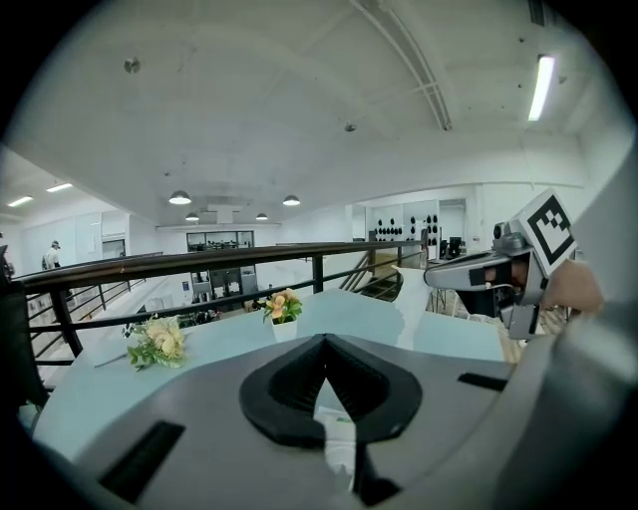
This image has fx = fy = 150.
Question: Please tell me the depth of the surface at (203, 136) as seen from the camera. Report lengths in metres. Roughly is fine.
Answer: Somewhere near 2.1 m.

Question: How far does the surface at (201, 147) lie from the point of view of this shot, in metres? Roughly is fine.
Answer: Close to 2.4 m.

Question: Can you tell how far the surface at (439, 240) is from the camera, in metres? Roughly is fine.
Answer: About 4.0 m from the camera.

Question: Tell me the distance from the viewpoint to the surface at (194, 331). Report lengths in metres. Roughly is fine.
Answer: About 0.4 m from the camera.

